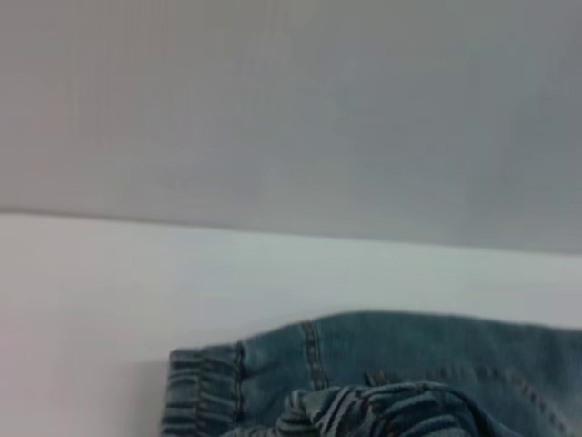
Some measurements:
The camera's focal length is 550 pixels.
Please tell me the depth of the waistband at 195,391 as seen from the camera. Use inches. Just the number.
12.1

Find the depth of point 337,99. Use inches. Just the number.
14.7

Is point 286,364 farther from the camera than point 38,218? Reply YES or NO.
NO.

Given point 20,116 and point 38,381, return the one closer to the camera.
point 38,381

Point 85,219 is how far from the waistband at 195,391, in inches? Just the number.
6.3

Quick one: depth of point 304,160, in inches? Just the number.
16.0

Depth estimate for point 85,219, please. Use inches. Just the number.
15.7

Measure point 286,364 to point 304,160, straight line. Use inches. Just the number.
5.9

